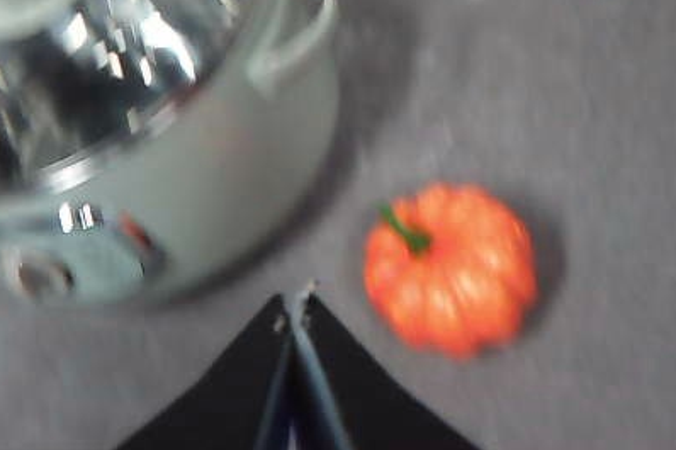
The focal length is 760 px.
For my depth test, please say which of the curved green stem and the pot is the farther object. the pot
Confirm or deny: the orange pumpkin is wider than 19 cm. no
